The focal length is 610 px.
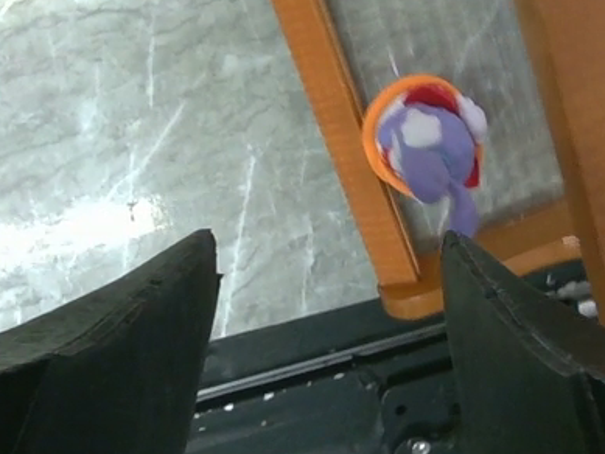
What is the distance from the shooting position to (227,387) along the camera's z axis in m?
0.323

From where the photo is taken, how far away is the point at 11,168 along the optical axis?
10.96 inches

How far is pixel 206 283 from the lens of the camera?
14.2 centimetres

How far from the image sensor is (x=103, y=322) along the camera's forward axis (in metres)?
0.093

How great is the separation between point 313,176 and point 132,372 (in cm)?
20.3

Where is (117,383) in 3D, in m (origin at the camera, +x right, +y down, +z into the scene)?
(-0.026, 0.022, 0.092)

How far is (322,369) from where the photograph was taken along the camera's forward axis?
32.6cm

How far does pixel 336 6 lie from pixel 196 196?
0.357 ft

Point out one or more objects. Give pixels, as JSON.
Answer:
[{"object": "purple figurine", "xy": [428, 145]}]

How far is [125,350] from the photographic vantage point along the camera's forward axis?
9.4cm

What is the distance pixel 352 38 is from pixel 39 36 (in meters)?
0.135

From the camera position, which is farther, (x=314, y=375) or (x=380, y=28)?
(x=314, y=375)

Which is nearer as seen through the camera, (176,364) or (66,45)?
(176,364)

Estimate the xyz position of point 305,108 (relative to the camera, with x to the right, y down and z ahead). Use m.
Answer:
(0.002, -0.055, 0.281)

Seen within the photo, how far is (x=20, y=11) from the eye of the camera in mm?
259

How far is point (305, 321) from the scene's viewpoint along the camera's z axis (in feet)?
1.039

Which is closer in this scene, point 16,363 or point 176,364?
point 16,363

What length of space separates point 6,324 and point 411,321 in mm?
196
